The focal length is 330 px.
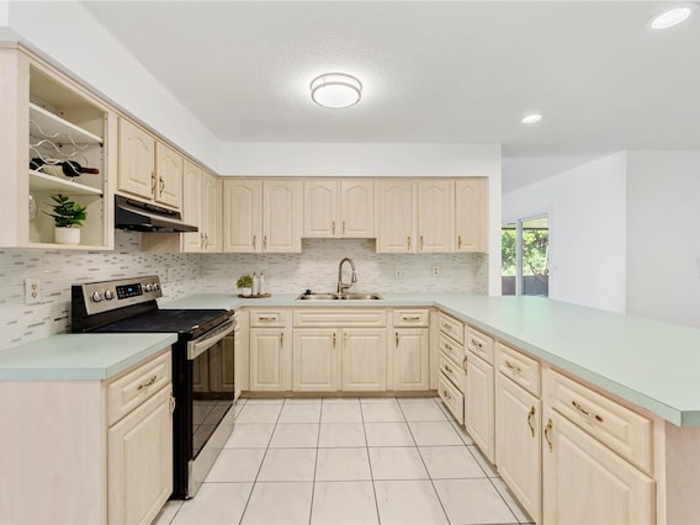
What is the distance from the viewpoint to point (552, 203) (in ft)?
16.7

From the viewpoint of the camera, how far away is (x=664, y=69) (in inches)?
80.0

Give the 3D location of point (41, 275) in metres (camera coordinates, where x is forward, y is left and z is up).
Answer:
(1.64, 1.57, -0.07)

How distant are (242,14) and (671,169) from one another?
14.8ft

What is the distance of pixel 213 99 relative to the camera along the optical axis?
2.35 m

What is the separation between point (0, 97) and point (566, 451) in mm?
2524

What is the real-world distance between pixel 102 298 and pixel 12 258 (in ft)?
1.52

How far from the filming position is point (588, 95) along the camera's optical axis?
2.35m

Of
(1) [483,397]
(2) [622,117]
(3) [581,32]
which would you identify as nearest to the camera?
(3) [581,32]

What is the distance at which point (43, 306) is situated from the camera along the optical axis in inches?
64.9

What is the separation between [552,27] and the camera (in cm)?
165

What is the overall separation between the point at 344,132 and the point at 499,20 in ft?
5.31

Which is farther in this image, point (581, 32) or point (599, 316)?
point (599, 316)

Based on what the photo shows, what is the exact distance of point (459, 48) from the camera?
1.79 metres

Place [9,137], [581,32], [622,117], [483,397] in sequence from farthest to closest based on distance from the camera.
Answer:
1. [622,117]
2. [483,397]
3. [581,32]
4. [9,137]

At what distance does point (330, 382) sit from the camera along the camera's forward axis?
3029mm

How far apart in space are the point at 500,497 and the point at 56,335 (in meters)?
2.52

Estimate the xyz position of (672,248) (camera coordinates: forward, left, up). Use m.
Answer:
(3.63, -3.50, 0.15)

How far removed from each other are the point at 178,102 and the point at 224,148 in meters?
0.89

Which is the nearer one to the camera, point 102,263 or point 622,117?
point 102,263

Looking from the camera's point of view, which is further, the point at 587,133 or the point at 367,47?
the point at 587,133

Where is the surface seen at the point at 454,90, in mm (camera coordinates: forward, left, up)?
(2258, -709, 1174)

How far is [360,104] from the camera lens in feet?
7.98
